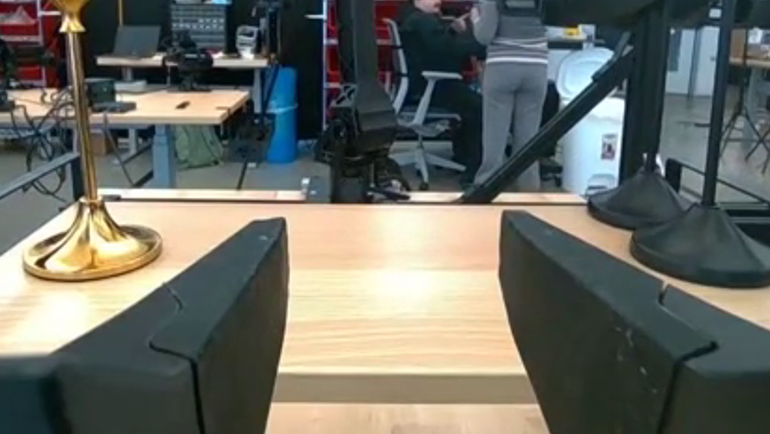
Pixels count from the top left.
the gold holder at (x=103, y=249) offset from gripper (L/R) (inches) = 5.1 to the left
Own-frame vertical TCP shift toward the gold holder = down
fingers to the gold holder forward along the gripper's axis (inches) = 6.4
